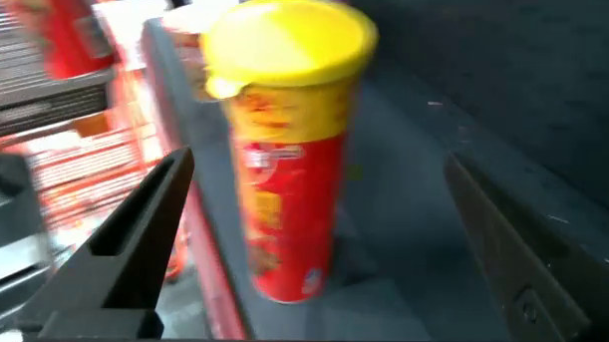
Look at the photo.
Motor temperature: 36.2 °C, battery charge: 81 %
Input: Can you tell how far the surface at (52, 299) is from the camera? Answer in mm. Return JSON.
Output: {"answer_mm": 64}
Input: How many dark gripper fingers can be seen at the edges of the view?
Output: Two gripper fingers
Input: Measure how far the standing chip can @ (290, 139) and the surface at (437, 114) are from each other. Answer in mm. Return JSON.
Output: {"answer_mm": 326}
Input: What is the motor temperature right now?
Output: The motor temperature is 36.2 °C.
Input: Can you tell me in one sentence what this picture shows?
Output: A blurry close-up shows a red and yellow cylindrical container standing on a dark surface, seen from a robot's gripper.
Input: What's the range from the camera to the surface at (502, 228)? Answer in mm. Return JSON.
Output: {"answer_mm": 89}
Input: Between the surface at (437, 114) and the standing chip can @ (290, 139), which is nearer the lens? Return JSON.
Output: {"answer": "standing chip can @ (290, 139)"}
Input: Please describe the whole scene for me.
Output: A red cylindrical container with a yellow top stands upright on a dark grey surface, with black gripper fingers on either side of the view. To the left, past a red edge, there is a blurry, cluttered background with a red object and some red and grey striped or slatted shapes. The whole picture is tilted and out of focus.
